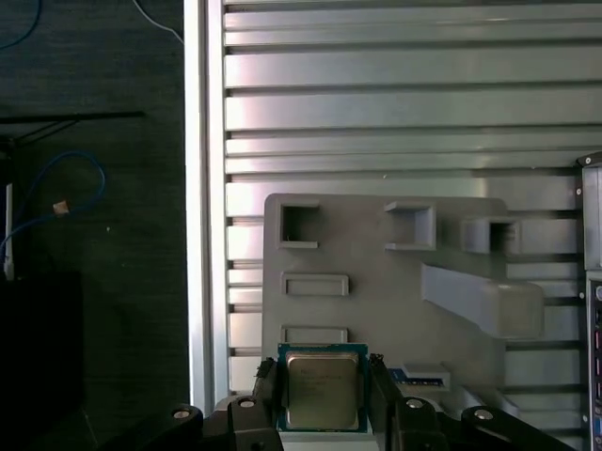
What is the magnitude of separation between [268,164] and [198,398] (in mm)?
225

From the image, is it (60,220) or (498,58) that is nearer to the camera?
(498,58)

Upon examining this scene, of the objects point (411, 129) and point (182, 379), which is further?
point (182, 379)

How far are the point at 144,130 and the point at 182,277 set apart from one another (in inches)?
19.61

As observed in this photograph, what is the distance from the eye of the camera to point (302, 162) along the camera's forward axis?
0.343 metres

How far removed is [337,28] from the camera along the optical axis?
1.128 ft

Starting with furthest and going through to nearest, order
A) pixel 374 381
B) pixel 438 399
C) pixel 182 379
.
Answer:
pixel 182 379 > pixel 438 399 > pixel 374 381

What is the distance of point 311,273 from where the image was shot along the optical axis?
1.076 ft

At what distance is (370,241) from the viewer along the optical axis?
0.334 metres

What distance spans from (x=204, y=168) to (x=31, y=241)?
117.1cm

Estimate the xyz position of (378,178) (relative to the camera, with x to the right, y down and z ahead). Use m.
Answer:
(0.071, -0.048, 0.341)

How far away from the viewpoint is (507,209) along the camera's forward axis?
336 millimetres

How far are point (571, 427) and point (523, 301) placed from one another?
0.792 ft

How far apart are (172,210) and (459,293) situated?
42.76 inches

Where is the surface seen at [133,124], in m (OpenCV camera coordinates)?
(-0.551, -0.346, 1.210)

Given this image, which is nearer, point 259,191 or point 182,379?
point 259,191

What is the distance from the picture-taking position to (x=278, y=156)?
343 millimetres

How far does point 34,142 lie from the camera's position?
1.216 m

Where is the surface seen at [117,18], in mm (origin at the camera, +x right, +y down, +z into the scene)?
(-608, -700, 1214)

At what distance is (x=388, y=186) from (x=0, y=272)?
1058mm

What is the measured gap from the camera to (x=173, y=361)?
1183 millimetres

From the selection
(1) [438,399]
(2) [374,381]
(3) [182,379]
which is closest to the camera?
(2) [374,381]

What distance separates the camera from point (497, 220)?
0.295 m
